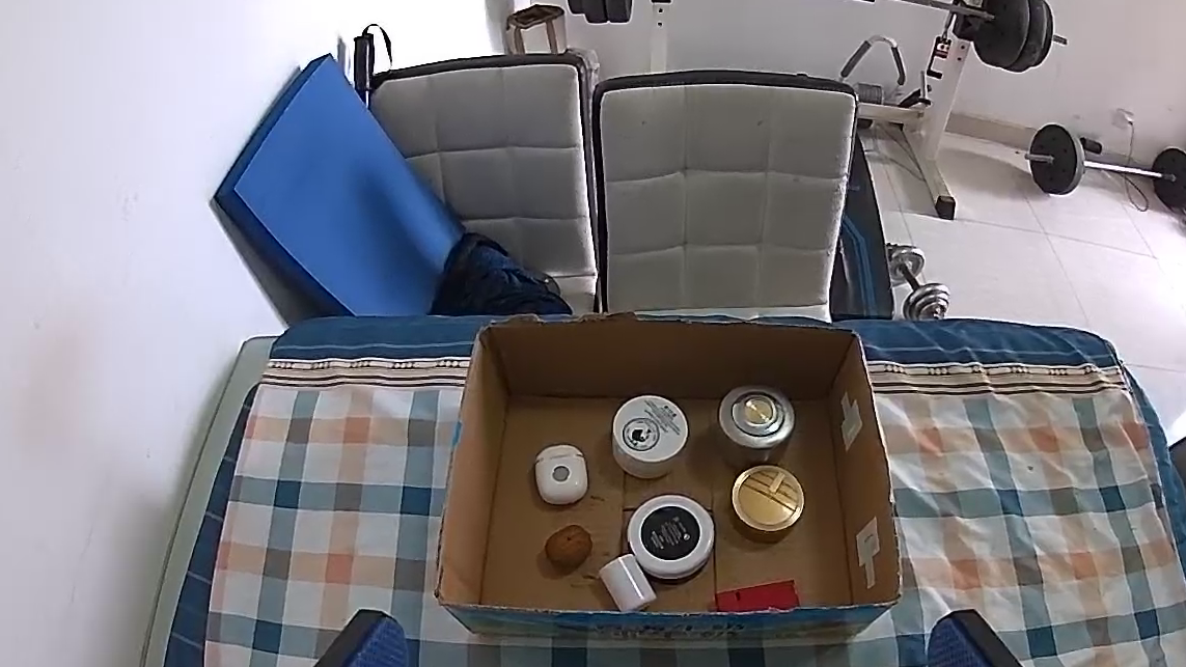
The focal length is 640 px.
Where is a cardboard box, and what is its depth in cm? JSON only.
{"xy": [542, 385], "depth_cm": 61.1}
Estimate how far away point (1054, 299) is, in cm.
176.7
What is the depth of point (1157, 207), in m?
2.132
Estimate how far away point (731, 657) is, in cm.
50.0
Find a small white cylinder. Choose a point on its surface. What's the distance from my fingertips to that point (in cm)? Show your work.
Where the fingertips would meet: pixel (660, 594), depth ~ 13.1 cm
Small white cylinder: pixel (651, 427), depth ~ 56.9 cm
Forward = object depth - fingertip depth = 56.9 - 13.1 = 43.8 cm
Right of the fingertips ~ -0.9 cm
Down from the fingertips ~ -3.5 cm
Distance = sqrt(forward**2 + right**2 + down**2) = sqrt(43.8**2 + (-0.9)**2 + (-3.5)**2) = 43.9 cm
